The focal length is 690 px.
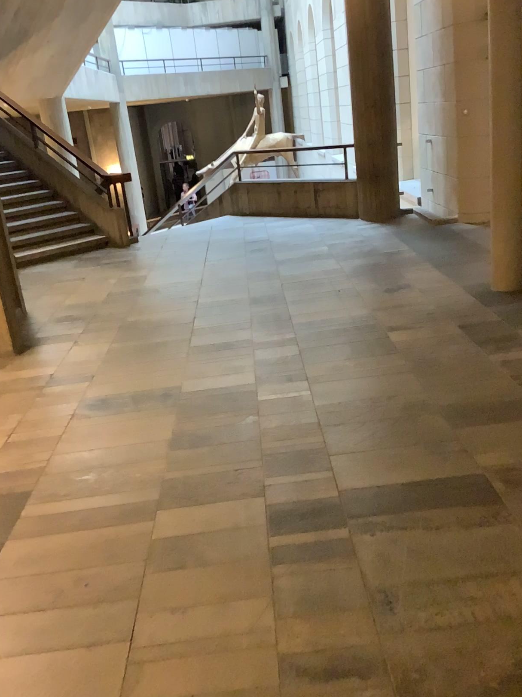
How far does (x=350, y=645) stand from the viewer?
206 cm

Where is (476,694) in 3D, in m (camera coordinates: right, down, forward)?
(0.57, 0.91, 1.85)

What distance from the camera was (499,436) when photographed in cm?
312

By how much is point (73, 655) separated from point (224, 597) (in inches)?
19.7

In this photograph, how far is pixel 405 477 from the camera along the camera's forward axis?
2.89 meters

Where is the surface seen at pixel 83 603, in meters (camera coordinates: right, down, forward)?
(-0.61, 0.87, 2.38)

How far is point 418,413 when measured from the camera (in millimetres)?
3439

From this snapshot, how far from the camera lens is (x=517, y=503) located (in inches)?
103

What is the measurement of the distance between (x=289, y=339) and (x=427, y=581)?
8.51ft

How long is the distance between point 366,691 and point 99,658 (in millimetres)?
809

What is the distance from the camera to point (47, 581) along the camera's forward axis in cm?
252

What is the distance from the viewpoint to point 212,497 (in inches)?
116

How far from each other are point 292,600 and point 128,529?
0.82m

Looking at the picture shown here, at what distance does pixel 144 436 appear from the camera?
11.8 ft

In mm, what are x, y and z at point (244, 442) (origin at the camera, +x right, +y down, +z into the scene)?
(-82, 459, 3382)

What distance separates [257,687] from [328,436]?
1.51 m

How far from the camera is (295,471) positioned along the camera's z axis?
3052 millimetres
